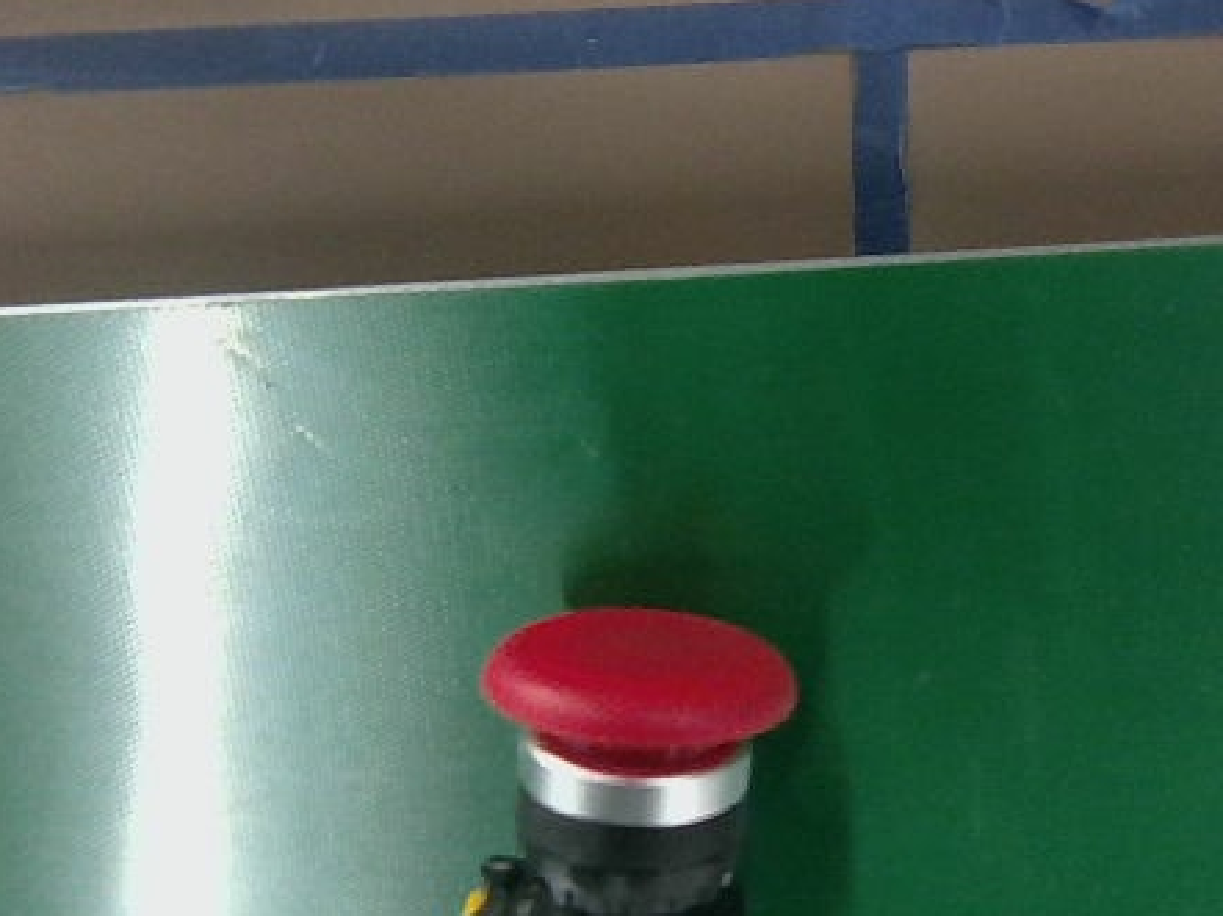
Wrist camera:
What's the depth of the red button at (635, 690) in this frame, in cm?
About 15.4 cm
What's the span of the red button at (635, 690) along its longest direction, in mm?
About 39 mm
